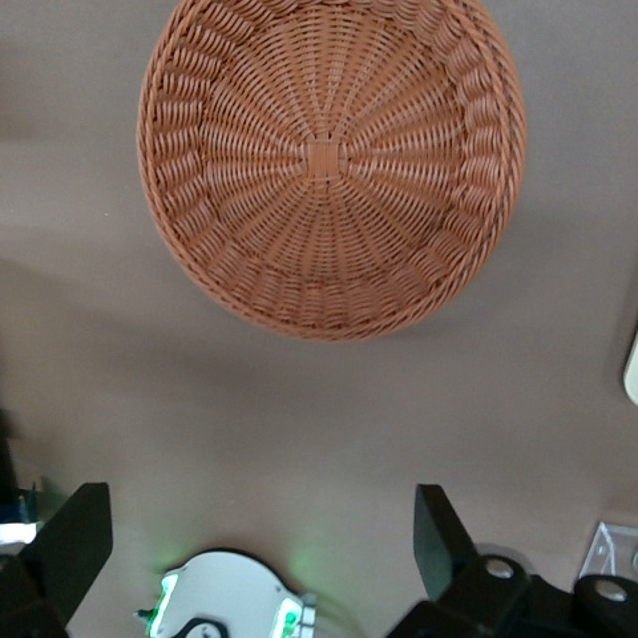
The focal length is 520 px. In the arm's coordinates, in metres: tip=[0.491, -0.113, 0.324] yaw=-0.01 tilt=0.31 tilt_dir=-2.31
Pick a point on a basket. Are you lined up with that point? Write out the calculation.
Basket: at (332, 145)
Going straight down, the gripper lands at: (363, 249)
Error right in the image ≈ -0.027 m
Error up in the image ≈ 0.087 m
Image right, in the arm's axes = (cos(yaw), sin(yaw)) = (cos(-0.01), sin(-0.01)) = (1.000, -0.010)
Image up, in the arm's axes = (-sin(yaw), cos(yaw)) = (0.010, 1.000)
Move = error right × image right + error up × image up = -0.027 × (1.000, -0.010) + 0.087 × (0.010, 1.000) = (-0.026, 0.087) m
New position = tip + move = (0.491, -0.113) + (-0.026, 0.087) = (0.465, -0.026) m
Length of the move = √((-0.026)² + 0.087²) = 0.091 m
Lined up (within 0.02 m)? 0.091 ≥ 0.02, so no
